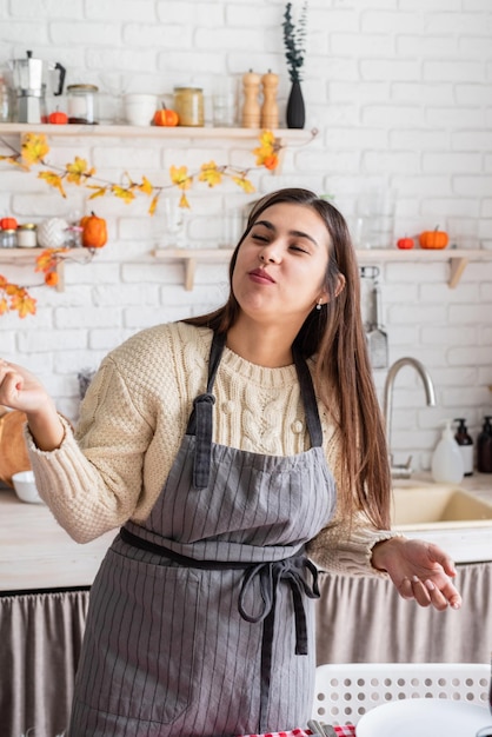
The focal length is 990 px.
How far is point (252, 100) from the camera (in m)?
3.053
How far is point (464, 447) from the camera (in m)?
3.318
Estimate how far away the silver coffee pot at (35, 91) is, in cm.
287.7
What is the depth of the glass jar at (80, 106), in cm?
291.0
